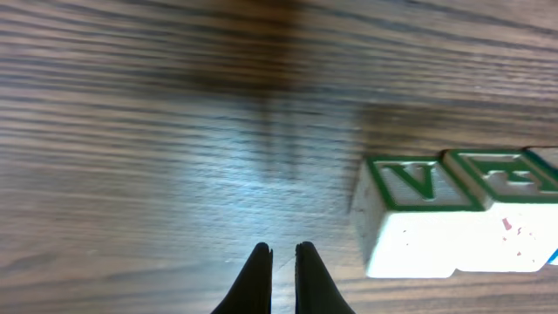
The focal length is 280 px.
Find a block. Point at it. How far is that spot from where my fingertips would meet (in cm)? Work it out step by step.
Where the fingertips would meet: pixel (276, 257), depth: about 9.5 cm
Block: pixel (411, 205), depth: about 8.3 cm
Forward = object depth - fingertip depth = 8.3 - 9.5 = -1.2 cm
Right of the fingertips: about 4.0 cm
Down from the fingertips: about -2.0 cm
Distance = sqrt(forward^2 + right^2 + down^2) = sqrt((-1.2)^2 + 4.0^2 + (-2.0)^2) = 4.6 cm
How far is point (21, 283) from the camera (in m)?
0.143
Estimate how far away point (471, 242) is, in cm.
8.6
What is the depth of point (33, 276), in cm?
14.0
